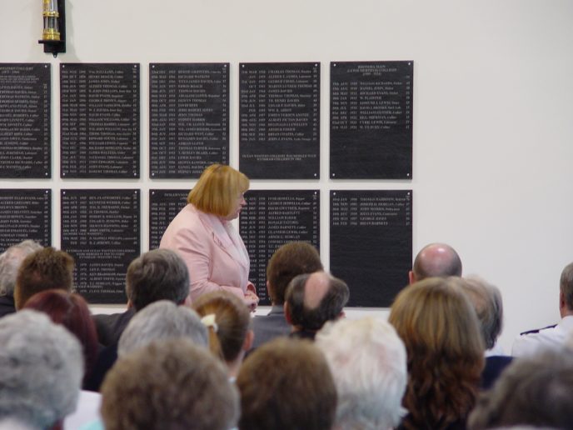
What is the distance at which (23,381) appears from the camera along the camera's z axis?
3.12 m

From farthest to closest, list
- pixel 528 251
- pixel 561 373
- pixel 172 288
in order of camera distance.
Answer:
pixel 528 251 > pixel 172 288 > pixel 561 373

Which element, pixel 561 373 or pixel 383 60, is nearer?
pixel 561 373

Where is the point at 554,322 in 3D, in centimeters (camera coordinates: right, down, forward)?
(163, 65, 932)

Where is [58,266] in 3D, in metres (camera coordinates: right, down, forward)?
(-0.91, 0.21, 6.14)

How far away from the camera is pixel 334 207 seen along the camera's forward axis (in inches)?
373

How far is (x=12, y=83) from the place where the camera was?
32.1ft

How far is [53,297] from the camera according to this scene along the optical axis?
4680mm

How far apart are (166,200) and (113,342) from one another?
4133mm

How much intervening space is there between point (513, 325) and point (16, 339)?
6.47 meters

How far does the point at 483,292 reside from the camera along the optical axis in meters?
5.56

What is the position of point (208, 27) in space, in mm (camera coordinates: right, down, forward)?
(-485, -1166, 9570)

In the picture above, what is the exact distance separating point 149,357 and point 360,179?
687cm

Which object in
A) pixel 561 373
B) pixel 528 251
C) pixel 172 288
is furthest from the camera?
pixel 528 251

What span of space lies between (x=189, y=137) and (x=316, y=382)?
681cm

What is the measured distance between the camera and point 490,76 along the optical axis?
937 centimetres

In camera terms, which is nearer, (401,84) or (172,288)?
(172,288)

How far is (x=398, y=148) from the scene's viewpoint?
371 inches

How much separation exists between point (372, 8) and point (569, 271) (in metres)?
3.41

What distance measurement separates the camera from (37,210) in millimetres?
9781

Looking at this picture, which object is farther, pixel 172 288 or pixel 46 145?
pixel 46 145

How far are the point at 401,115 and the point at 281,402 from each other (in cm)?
667

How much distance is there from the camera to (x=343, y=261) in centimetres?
948
